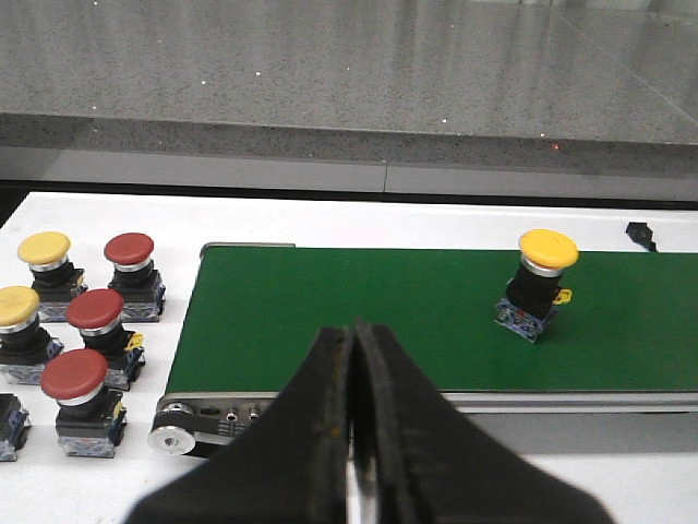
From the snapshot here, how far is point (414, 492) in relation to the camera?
0.200 ft

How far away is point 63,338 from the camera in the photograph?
17.82 inches

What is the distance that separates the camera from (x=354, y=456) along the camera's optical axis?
0.397ft

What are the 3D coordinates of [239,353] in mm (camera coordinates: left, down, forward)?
(75, 78, 365)

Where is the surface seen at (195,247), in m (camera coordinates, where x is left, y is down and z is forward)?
(0.161, 0.010, 0.560)

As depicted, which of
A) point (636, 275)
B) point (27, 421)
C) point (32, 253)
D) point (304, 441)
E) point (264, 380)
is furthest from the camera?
point (636, 275)

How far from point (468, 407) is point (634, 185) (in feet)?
1.423

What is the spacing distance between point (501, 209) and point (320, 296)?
1.078 feet

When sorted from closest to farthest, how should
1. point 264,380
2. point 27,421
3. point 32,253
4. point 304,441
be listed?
point 304,441 → point 264,380 → point 27,421 → point 32,253

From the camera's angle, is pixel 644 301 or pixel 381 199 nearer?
pixel 644 301

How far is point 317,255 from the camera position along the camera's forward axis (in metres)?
0.452

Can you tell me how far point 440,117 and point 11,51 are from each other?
0.570m

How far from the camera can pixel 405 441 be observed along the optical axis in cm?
7.0

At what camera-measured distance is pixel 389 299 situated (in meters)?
0.414

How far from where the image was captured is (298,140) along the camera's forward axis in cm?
59.6

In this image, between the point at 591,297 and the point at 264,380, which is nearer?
the point at 264,380

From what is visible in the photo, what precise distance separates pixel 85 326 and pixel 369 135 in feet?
1.142

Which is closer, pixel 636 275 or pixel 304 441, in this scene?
pixel 304 441

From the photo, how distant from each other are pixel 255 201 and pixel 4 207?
29.5cm

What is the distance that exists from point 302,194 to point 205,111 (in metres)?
0.145

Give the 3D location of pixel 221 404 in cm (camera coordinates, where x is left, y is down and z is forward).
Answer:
(8.0, 10.4, 33.6)

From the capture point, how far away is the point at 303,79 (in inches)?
27.53

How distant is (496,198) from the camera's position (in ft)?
2.164
